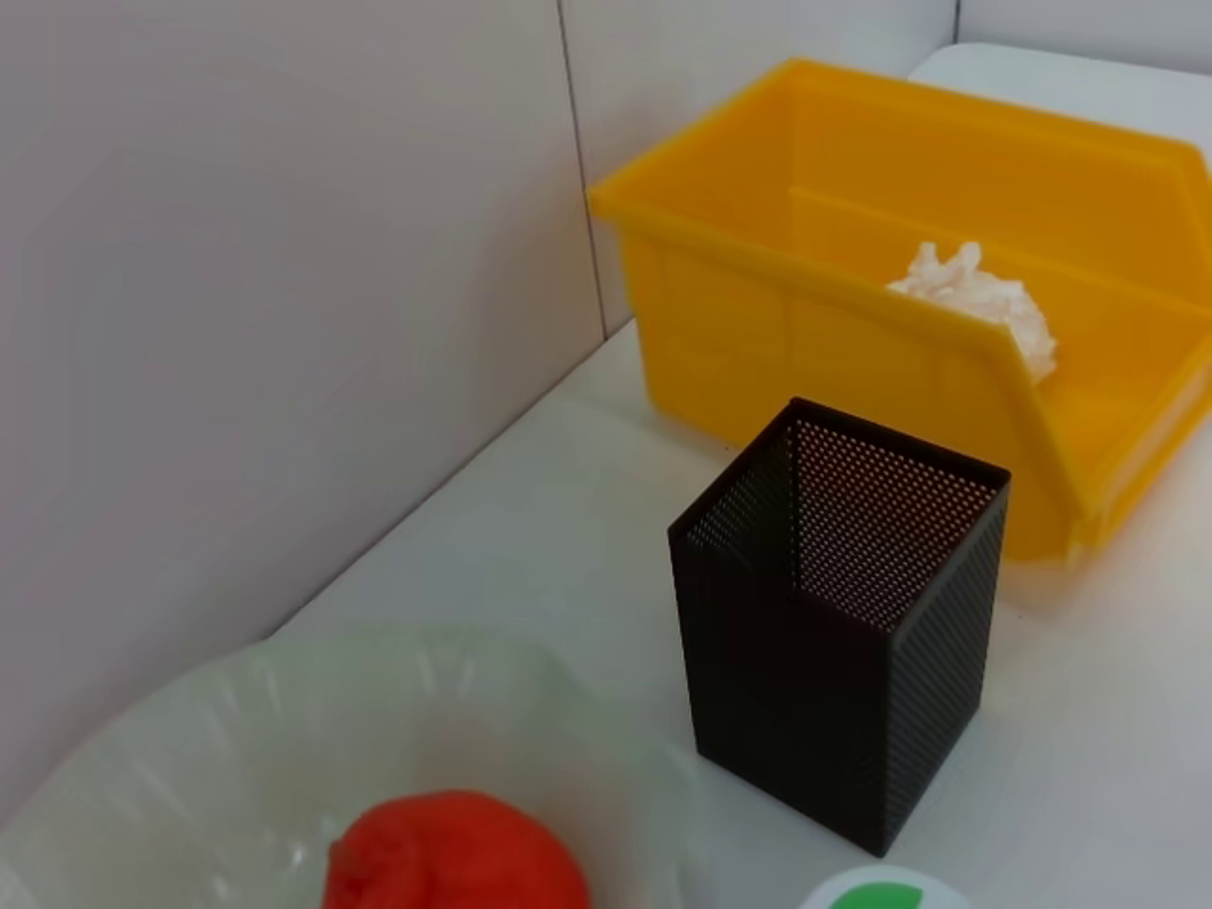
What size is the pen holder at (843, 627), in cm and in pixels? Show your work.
Physical span ≈ 12.9 cm
Edge pixels: (733, 774), (926, 441)
Span in the image = √((926 - 733)² + (774 - 441)²) = 385 px
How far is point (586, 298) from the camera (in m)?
0.566
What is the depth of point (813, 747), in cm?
34.6
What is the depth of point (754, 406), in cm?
48.2
